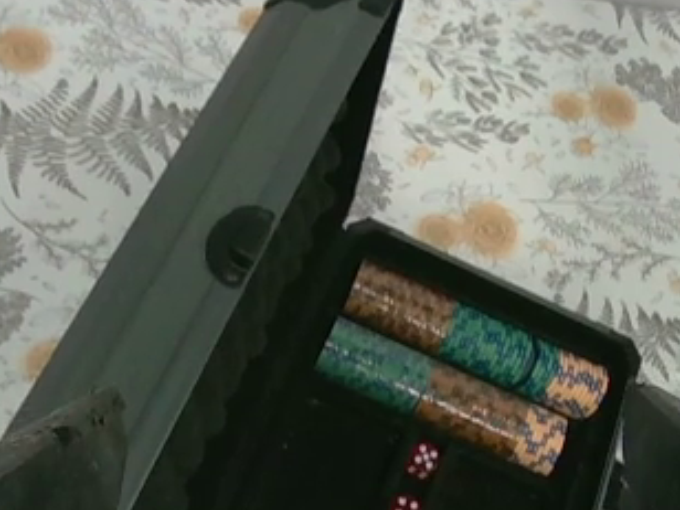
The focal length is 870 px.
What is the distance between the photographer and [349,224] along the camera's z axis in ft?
1.866

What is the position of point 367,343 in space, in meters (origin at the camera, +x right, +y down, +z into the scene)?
(0.018, 0.056, 0.541)

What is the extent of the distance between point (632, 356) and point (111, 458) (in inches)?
18.99

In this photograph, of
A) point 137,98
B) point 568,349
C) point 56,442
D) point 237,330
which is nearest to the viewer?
point 56,442

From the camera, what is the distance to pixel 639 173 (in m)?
0.695

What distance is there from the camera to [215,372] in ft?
1.349

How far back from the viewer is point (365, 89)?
0.454 metres

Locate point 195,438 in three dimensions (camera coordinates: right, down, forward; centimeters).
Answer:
(-7.1, 9.0, 42.6)

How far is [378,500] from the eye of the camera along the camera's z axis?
0.526m

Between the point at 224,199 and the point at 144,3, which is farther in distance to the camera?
the point at 144,3

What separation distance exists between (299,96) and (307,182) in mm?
106

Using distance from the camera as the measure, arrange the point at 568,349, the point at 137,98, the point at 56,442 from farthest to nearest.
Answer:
the point at 137,98
the point at 568,349
the point at 56,442

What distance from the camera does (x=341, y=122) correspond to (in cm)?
47.8

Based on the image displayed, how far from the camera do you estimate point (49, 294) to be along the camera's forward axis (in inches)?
22.26

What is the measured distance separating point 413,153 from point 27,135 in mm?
277

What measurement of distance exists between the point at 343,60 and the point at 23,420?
7.19 inches

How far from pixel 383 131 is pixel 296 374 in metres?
0.224

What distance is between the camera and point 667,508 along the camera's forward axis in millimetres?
121

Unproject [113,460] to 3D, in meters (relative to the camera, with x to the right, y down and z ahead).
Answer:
(-0.037, 0.034, 0.143)

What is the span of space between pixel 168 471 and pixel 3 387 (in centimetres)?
18.8

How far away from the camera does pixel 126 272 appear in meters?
0.304

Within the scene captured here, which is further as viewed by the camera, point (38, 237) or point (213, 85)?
point (213, 85)

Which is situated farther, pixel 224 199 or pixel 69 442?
pixel 224 199
